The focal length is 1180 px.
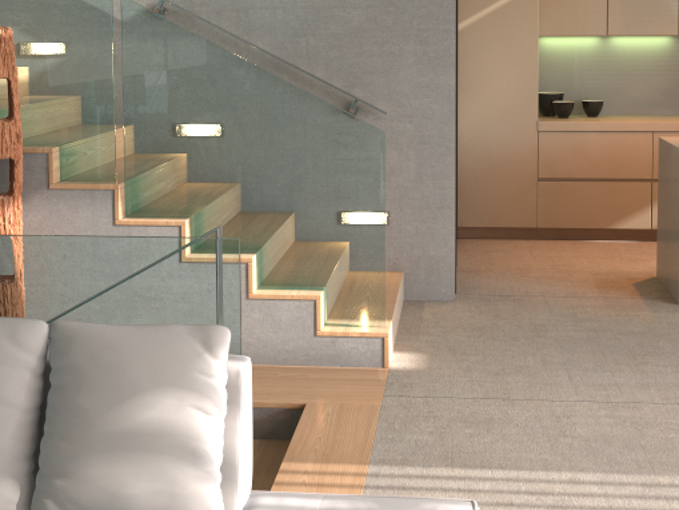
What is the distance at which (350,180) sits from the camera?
5.59 metres

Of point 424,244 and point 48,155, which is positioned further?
point 424,244

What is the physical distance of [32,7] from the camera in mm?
5591

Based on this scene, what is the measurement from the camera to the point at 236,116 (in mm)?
5588

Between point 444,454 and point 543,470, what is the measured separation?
38 cm

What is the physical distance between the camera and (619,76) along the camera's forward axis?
9244 mm

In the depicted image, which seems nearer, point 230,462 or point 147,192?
point 230,462

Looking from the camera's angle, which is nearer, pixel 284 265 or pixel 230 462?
pixel 230 462

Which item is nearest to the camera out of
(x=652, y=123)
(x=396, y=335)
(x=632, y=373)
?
(x=632, y=373)

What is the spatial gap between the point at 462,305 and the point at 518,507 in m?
2.90

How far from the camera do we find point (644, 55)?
919 centimetres

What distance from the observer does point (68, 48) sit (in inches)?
221

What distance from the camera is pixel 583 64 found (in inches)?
364

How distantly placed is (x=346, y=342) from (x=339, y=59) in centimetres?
193

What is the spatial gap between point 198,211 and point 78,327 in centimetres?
274

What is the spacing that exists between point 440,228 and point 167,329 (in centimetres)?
412

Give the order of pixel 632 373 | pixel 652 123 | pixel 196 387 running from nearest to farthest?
1. pixel 196 387
2. pixel 632 373
3. pixel 652 123

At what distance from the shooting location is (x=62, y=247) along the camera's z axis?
11.7 feet

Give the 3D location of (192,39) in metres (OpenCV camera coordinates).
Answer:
(-0.70, -1.03, 5.54)

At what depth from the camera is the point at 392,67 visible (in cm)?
678

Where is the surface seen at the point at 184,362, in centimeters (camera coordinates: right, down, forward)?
(-38, 26, 291)

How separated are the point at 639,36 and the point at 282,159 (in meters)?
4.61

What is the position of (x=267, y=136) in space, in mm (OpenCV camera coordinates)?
(-344, -563, 5594)
